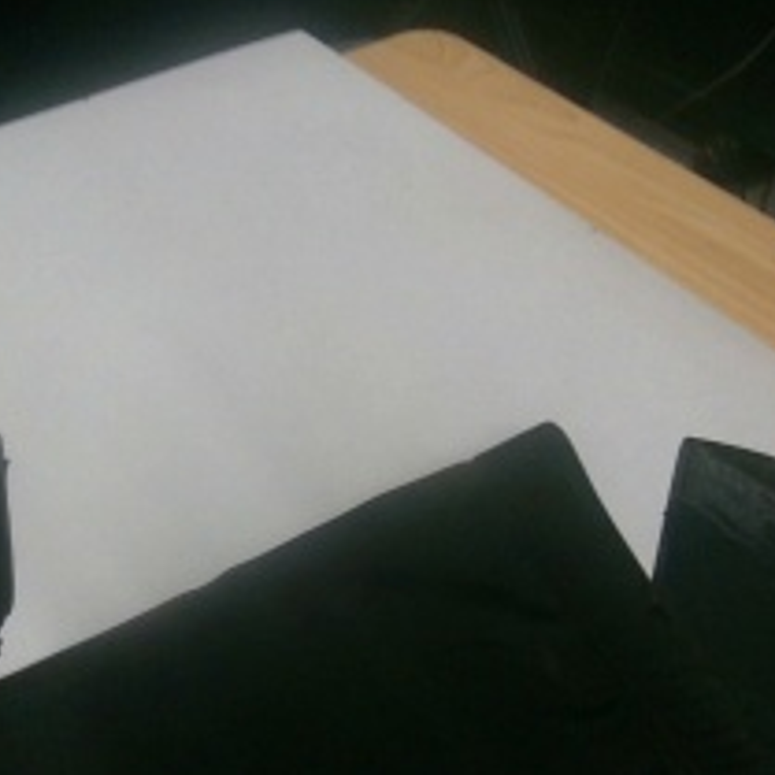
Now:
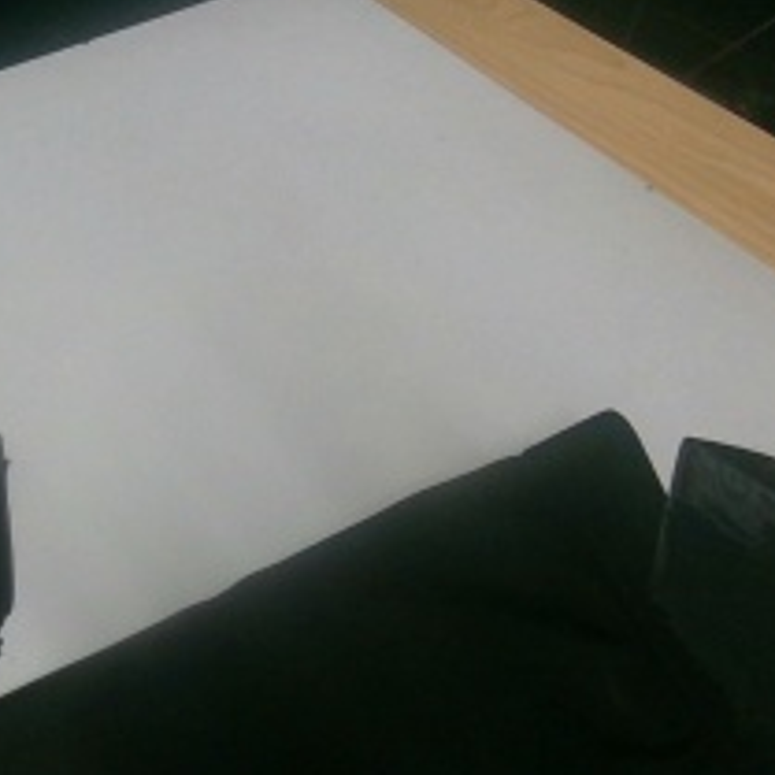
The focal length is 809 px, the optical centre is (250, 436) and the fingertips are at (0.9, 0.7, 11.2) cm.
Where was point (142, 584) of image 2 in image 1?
[134, 576]
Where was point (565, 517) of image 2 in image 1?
[509, 515]
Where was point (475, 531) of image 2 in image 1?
[431, 527]
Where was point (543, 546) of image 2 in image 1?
[489, 540]
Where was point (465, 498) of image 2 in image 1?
[424, 499]
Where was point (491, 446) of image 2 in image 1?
[446, 453]
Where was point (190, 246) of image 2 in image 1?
[181, 280]
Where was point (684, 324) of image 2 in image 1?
[620, 348]
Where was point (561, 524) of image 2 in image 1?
[506, 521]
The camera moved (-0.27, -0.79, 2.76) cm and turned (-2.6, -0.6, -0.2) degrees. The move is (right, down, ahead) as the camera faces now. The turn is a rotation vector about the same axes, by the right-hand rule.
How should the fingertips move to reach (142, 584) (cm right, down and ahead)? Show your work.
Same point in image 1: (134, 576)
Lens distortion: small
Without the rotation = (134, 576) rotated by (2.6, 0.6, 0.2) degrees = (143, 538)
Disparity in y = 538 - 584 = -46 px
Pixels from centre = 538 - 436 = 102 px
Depth = (focal length × move down - pixels from centre × move ahead) / disparity = (809 × (-0.79) - 102 × 2.76) / (-46) = (-639.11 - 281.52) / (-46) = -920.63 / (-46) = 20.0 cm
Right of the camera = (x - centre x) × depth / focal length = (142 - 250) × 20.0 / 809 = -2.7 cm
Down from the camera = (y - centre y) × depth / focal length = (584 - 436) × 20.0 / 809 = 3.7 cm
From the fingertips = (right, down, depth) - fingertips = (-2.7, 3.7, 20.0) - (0.9, 0.7, 11.2) = (-3.6, 3.0, 8.8) cm
Between the fingers? no
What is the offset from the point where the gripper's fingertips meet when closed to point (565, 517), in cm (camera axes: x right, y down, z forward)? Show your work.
Same point in image 1: (509, 515)
Lens distortion: small
Without the rotation = (509, 515) rotated by (2.6, 0.6, 0.2) degrees = (517, 479)
Disparity in x = 517 - 565 = -48 px
Pixels from centre = 517 - 250 = 267 px
Depth = (focal length × move right - pixels from centre × move ahead) / disparity = (809 × (-0.27) - 267 × 2.76) / (-48) = (-218.43 - 736.92) / (-48) = -955.35 / (-48) = 19.9 cm
Right of the camera = (x - centre x) × depth / focal length = (565 - 250) × 19.9 / 809 = 7.7 cm
Down from the camera = (y - centre y) × depth / focal length = (517 - 436) × 19.9 / 809 = 2.0 cm
From the fingertips = (right, down, depth) - fingertips = (7.7, 2.0, 19.9) - (0.9, 0.7, 11.2) = (6.8, 1.3, 8.7) cm
Between the fingers? no
